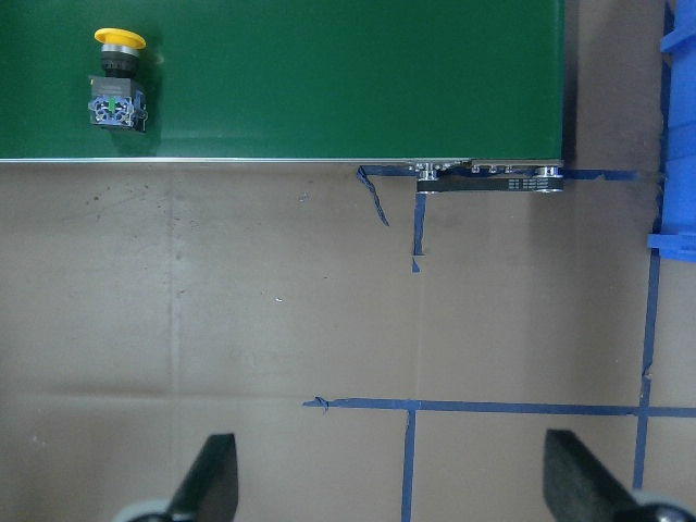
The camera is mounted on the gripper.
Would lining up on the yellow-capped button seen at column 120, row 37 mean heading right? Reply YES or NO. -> NO
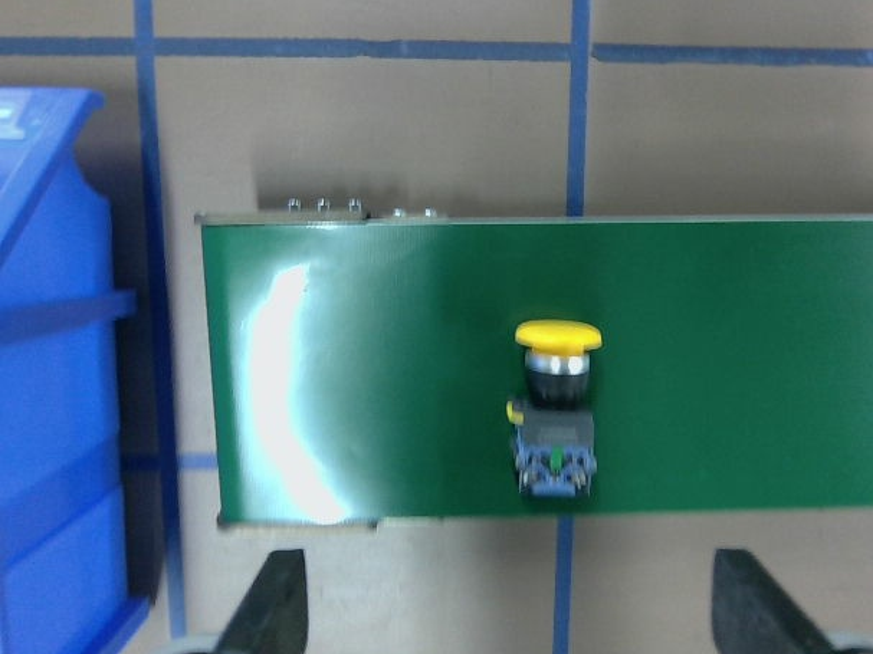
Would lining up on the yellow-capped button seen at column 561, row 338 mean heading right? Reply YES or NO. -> YES
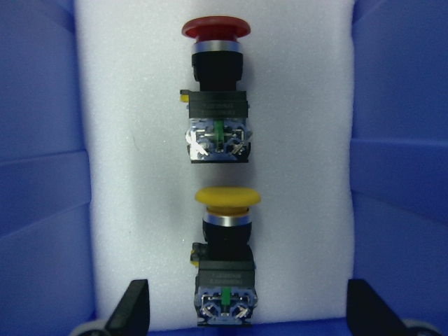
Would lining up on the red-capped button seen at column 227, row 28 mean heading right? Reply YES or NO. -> NO
